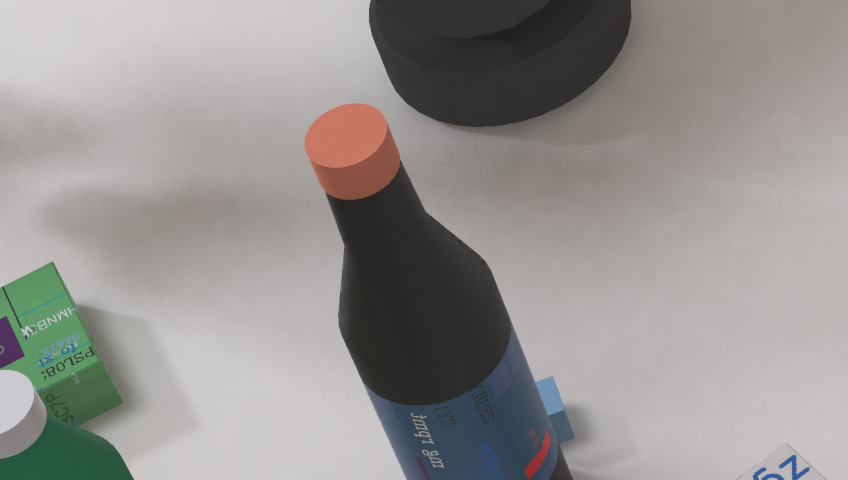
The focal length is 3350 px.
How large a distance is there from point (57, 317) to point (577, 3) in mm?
264

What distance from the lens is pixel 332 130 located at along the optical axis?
3.831ft

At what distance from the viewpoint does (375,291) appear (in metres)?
1.199

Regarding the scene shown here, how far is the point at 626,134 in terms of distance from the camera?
1.451 meters

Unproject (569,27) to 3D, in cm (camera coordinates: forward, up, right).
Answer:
(145.2, 9.2, 6.3)

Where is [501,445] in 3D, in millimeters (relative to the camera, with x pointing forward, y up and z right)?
(1255, -77, 29)

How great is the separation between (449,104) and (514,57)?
0.038 metres

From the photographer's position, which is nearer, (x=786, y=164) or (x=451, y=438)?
(x=451, y=438)

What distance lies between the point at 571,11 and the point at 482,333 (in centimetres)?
27.9

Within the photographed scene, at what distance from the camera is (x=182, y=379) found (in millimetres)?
1427

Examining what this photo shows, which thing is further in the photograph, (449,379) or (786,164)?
(786,164)

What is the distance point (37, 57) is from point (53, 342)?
0.212 m

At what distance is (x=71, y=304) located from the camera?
1431 millimetres

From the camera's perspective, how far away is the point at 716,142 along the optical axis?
1433 millimetres

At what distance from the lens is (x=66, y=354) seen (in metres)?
1.412

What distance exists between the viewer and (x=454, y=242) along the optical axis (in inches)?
47.75

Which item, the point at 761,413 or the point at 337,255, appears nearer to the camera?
the point at 761,413
